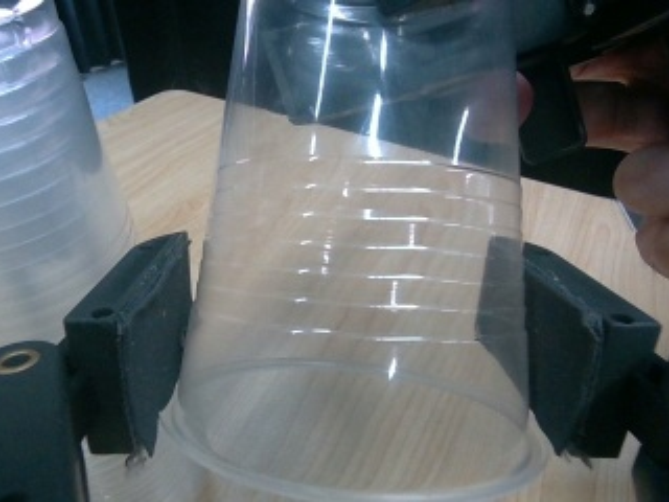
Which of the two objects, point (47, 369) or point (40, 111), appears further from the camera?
point (40, 111)

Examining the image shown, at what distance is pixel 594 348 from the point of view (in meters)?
0.07

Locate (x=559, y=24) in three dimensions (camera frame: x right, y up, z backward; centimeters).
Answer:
(6.1, 6.2, -12.9)

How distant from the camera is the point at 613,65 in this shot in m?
0.16

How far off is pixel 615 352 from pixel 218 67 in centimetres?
150.2

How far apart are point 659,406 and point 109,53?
8.872ft

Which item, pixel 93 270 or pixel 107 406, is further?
pixel 93 270

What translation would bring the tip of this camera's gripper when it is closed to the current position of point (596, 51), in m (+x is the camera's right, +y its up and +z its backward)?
(0.079, 0.068, -0.029)

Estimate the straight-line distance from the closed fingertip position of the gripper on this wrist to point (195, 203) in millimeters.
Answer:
269

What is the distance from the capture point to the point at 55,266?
9.7 centimetres

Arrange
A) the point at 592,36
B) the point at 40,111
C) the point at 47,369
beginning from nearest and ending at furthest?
the point at 47,369 < the point at 40,111 < the point at 592,36

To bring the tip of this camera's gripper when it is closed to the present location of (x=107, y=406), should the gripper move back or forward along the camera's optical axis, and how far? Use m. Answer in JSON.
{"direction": "back", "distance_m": 0.045}

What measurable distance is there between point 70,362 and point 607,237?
382mm

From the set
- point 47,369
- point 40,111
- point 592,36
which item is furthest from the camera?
point 592,36

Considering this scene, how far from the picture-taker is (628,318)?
0.07 m

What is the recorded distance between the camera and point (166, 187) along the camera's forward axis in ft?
1.22

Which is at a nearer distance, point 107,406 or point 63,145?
point 107,406

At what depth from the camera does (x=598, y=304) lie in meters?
0.08

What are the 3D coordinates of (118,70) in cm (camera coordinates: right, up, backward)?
(-112.3, 94.0, -225.8)

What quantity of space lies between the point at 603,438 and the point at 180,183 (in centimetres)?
36.1

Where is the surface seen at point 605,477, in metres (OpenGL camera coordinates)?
(0.120, -0.101, -0.212)

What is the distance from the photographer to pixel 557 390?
80 millimetres

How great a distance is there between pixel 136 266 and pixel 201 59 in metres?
1.46

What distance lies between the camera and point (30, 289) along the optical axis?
0.314 ft

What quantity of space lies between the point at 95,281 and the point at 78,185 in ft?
0.07

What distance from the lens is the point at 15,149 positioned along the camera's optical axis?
82mm

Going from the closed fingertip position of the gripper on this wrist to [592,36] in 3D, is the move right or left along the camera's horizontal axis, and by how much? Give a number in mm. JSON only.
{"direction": "right", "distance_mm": 74}
